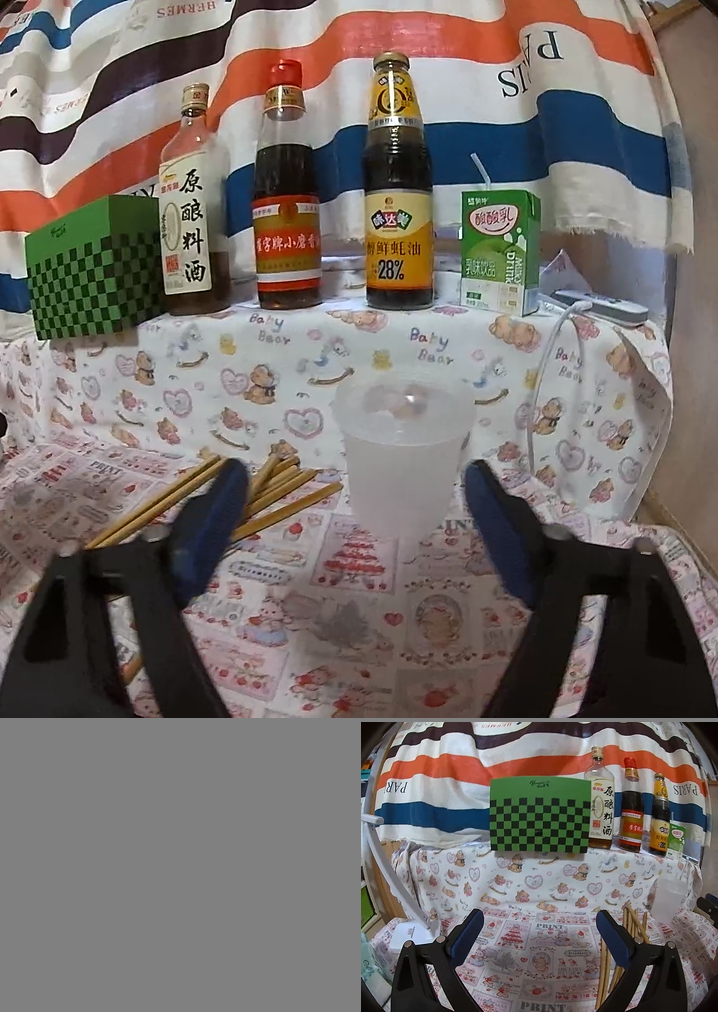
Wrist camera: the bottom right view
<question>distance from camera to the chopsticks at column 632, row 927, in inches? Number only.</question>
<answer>8.9</answer>
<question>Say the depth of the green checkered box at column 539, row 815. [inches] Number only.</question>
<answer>8.3</answer>
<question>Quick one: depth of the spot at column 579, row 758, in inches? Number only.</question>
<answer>10.9</answer>
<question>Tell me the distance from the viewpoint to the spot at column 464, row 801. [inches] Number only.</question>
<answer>9.7</answer>
